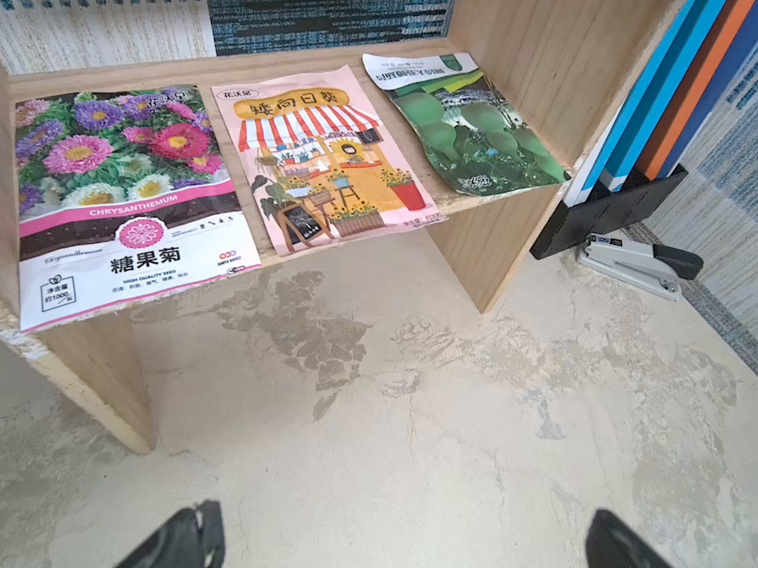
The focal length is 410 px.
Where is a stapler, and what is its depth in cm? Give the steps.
Position in the image: (653, 267)
Edge pixels: (585, 241), (690, 279)
Size in the image = √((690 - 585)² + (279 - 241)²) = 112 px
True size ≈ 14.5 cm
Depth = focal length · true size / size in the image = 410 · 14.5 / 112 = 53.1 cm
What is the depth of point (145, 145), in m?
0.259
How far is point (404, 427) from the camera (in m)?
0.415
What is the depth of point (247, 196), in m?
0.251
